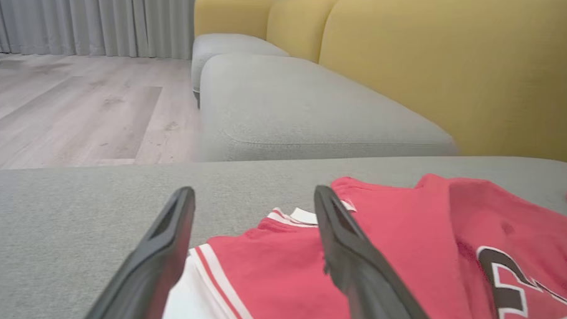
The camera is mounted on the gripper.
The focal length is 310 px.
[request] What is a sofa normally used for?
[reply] It is used for sitting or lounging on.
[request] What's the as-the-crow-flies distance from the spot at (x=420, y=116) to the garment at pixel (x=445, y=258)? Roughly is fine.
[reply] My estimate is 0.72 metres.
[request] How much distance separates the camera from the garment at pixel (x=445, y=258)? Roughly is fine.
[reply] I'd say 0.20 metres.
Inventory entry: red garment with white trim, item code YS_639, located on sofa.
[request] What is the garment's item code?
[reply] YS_639
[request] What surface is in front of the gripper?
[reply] A grey sofa seat
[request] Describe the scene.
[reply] A red garment with white trim lies crumpled on a grey sofa seat, with two dark gripper fingers in front of it. The sofa has yellow back cushions. A pale wood-look floor and a grey curtain are visible in the background.
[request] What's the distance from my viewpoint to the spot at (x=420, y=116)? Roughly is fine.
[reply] 0.84 metres, roughly.
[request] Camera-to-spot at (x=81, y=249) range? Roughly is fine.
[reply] 0.22 metres or so.
